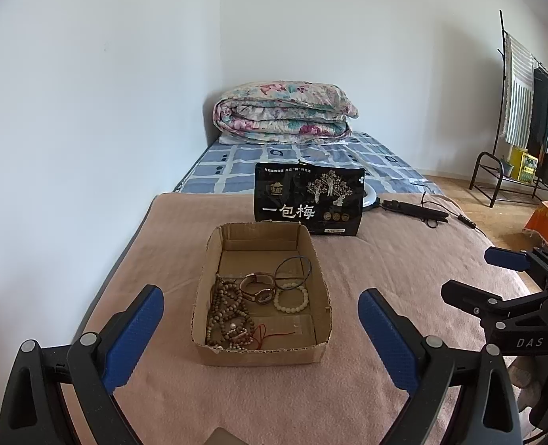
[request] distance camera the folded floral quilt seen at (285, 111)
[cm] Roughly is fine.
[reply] 114 centimetres
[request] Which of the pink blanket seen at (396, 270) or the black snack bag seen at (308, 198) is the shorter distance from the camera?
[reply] the pink blanket
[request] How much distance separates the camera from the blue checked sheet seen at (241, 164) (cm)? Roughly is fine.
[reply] 95 centimetres
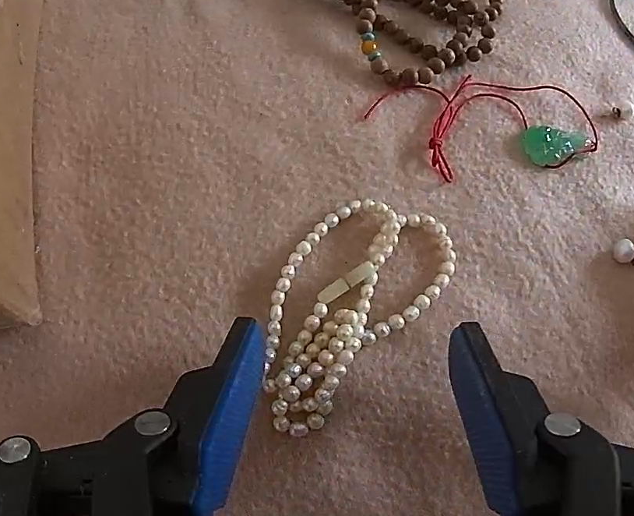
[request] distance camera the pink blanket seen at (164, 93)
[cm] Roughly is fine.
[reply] 17 centimetres
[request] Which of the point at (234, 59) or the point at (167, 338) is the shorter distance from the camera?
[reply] the point at (167, 338)
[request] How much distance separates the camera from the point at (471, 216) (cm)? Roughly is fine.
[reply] 15 centimetres
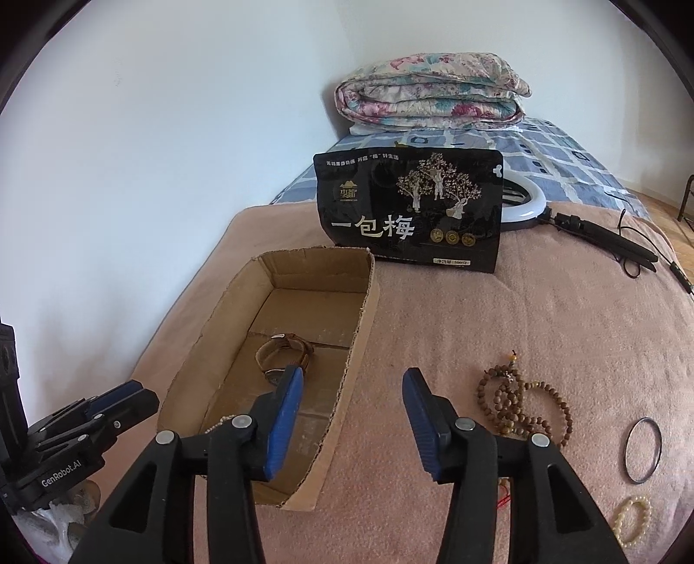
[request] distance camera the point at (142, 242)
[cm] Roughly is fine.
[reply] 36 centimetres
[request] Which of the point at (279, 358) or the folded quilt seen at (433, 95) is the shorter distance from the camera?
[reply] the point at (279, 358)
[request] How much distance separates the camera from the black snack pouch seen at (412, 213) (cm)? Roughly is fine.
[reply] 30 centimetres
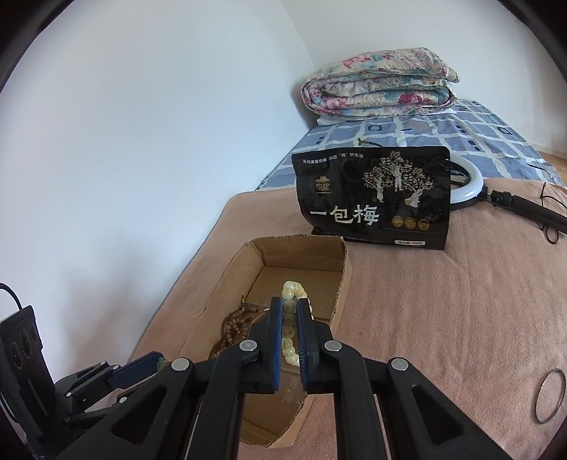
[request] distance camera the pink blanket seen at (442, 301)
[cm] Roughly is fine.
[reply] 22 centimetres
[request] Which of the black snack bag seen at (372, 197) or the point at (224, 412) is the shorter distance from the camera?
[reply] the point at (224, 412)
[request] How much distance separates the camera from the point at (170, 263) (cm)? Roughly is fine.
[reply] 46 centimetres
